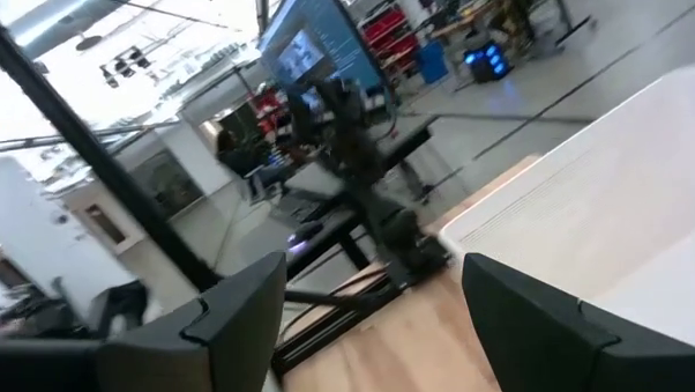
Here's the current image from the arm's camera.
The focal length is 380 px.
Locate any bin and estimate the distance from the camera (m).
(x=617, y=226), 0.50 meters
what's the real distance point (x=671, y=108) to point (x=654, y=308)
0.25 meters.
